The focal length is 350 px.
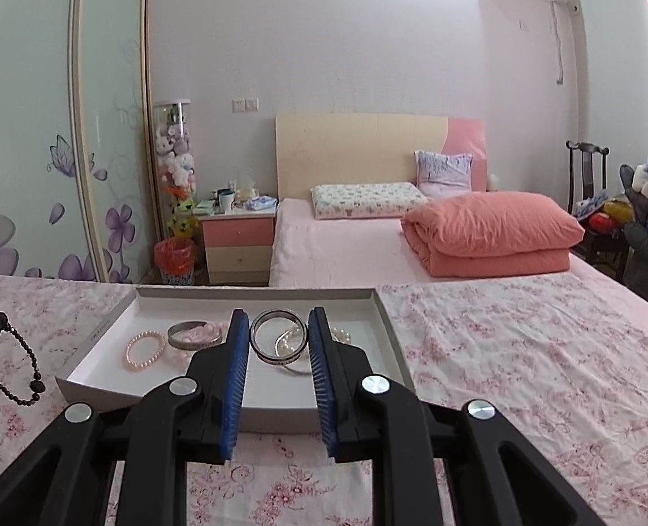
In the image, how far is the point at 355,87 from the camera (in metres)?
2.111

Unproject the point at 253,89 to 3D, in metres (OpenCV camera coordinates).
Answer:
(-0.443, -1.139, 2.061)

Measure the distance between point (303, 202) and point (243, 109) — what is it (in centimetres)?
74.7

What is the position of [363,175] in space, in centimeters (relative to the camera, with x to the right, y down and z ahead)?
(26.6, -56.9, 225.1)

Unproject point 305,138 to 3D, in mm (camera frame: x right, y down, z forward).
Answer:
(-112, -799, 2150)

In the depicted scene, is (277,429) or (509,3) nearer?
(277,429)

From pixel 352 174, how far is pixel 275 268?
1125 millimetres

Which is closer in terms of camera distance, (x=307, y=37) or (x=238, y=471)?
(x=238, y=471)

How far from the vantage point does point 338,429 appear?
0.228ft

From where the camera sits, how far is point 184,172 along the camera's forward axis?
80.28 inches

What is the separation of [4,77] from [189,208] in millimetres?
1449

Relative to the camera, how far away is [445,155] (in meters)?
2.173

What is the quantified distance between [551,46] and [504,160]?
117.6 centimetres

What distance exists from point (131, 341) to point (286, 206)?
181.4 cm

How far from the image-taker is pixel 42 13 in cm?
80.7

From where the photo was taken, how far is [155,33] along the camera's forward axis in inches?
71.61

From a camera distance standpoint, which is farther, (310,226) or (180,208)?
(180,208)

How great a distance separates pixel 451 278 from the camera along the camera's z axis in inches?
48.91

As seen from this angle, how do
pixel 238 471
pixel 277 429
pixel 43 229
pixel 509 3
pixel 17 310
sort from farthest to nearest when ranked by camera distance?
pixel 509 3, pixel 43 229, pixel 17 310, pixel 277 429, pixel 238 471

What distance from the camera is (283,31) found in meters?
1.926

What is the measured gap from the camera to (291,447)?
0.255 m

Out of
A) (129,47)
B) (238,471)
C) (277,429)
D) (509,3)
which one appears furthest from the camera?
(509,3)

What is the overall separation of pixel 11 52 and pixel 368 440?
1.543 m
